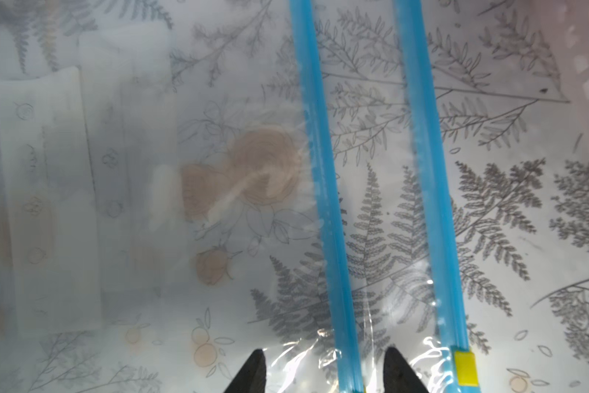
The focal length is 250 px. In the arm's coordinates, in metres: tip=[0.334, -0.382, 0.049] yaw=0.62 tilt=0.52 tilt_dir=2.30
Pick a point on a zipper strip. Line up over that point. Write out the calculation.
Zipper strip: pixel (351, 383)
Where the gripper would land: (325, 328)
Error right in the picture ≈ 0.013 m
Error up in the picture ≈ -0.025 m
Picture right, in the arm's axes = (cos(yaw), sin(yaw)) = (cos(0.62), sin(0.62)) = (0.814, 0.581)
Picture up, in the arm's axes = (-sin(yaw), cos(yaw)) = (-0.581, 0.814)
Move = error right × picture right + error up × picture up = 0.013 × (0.814, 0.581) + (-0.025) × (-0.581, 0.814) = (0.025, -0.013) m
New position = tip + move = (0.334, -0.382) + (0.025, -0.013) = (0.359, -0.395) m
Length of the move = √(0.025² + (-0.013)²) = 0.028 m
Lined up before moving (within 0.02 m)? 0.028 ≥ 0.02, so no
